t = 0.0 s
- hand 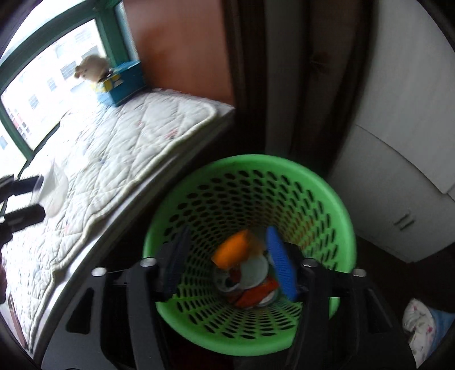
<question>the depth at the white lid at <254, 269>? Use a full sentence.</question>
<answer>From where the picture was taken, the white lid at <254, 269> is about 342 millimetres away.</answer>
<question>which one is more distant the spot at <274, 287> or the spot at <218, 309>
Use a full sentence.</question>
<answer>When the spot at <274, 287> and the spot at <218, 309> are compared by camera distance, the farther is the spot at <274, 287>.</answer>
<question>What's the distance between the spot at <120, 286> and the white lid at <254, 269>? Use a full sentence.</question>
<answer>distance from the spot at <120, 286> to the white lid at <254, 269> is roughly 331 millimetres</answer>
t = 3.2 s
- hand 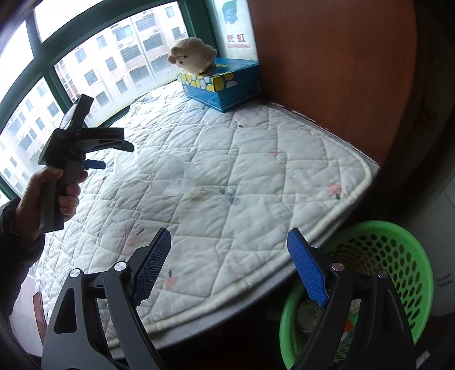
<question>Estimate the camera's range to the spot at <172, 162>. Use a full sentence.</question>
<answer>The image puts the spot at <172, 162> at a depth of 305 millimetres.</answer>
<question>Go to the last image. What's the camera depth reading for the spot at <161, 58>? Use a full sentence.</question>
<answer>The spot at <161, 58> lies at roughly 559 millimetres from the camera.</answer>
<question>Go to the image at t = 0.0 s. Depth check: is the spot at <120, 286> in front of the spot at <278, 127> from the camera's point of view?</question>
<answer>yes</answer>
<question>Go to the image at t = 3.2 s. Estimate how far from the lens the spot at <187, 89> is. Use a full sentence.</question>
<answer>The distance between the camera and the spot at <187, 89> comes out to 456 millimetres.</answer>
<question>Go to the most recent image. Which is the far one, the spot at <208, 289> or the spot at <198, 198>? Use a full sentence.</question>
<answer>Between the spot at <208, 289> and the spot at <198, 198>, the more distant from the lens is the spot at <198, 198>.</answer>
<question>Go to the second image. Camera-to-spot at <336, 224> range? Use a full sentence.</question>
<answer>Seen from the camera, the spot at <336, 224> lies at a depth of 179 millimetres.</answer>
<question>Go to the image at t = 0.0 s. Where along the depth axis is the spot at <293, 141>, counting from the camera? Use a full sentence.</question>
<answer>The depth of the spot at <293, 141> is 688 millimetres.</answer>
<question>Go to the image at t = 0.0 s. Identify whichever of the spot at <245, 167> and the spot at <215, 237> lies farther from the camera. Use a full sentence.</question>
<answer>Between the spot at <245, 167> and the spot at <215, 237>, the one lying at greater depth is the spot at <215, 237>.</answer>
